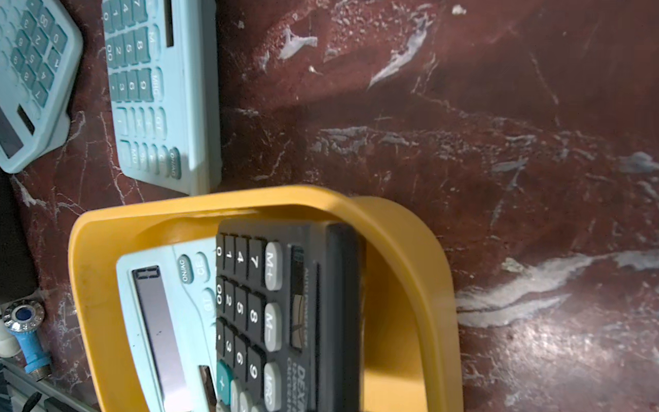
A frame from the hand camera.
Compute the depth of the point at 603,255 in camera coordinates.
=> 0.125 meters.
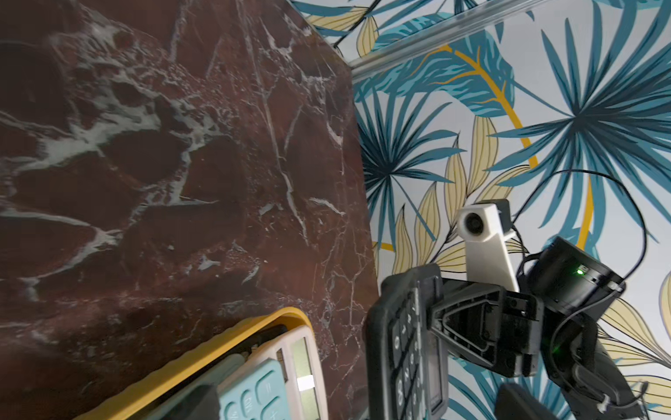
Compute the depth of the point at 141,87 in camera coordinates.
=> 0.289 meters.
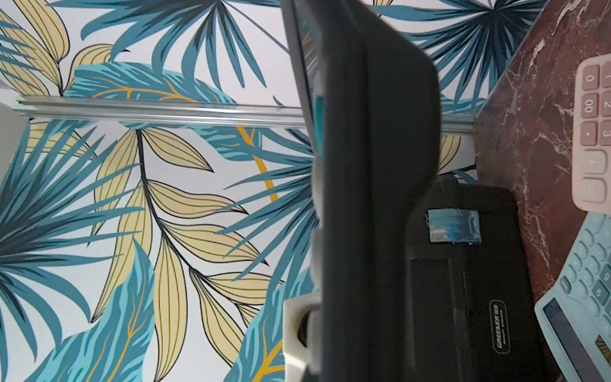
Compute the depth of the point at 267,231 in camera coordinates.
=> 0.820 meters.
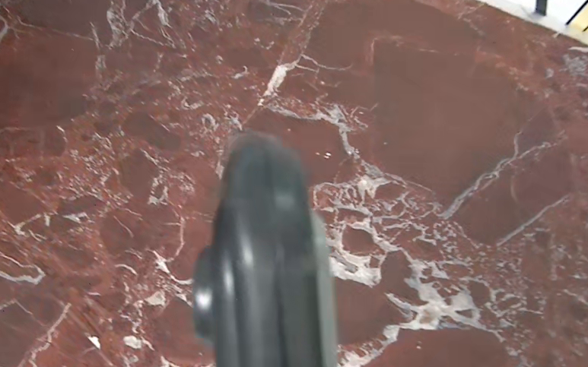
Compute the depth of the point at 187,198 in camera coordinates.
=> 0.390 meters.
